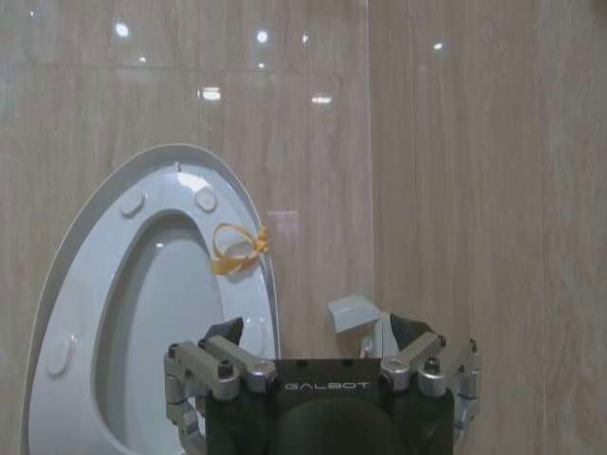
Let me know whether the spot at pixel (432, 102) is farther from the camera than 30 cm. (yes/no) yes
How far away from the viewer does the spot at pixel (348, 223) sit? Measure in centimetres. 87.8 cm
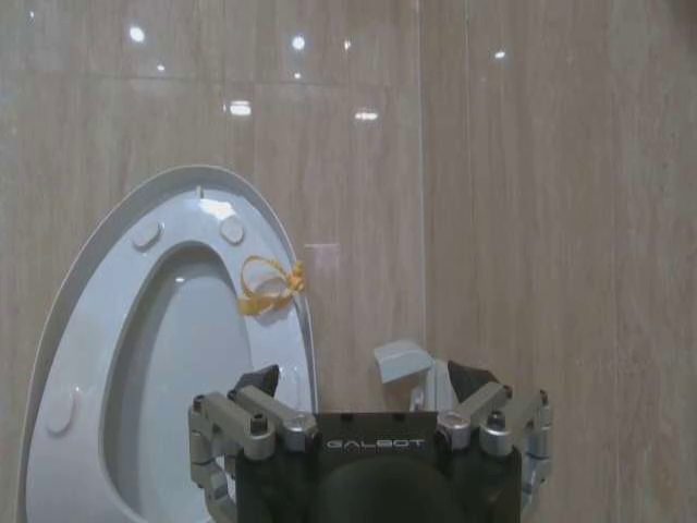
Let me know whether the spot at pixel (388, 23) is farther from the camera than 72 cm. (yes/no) yes
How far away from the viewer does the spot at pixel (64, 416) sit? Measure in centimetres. 45.3 cm
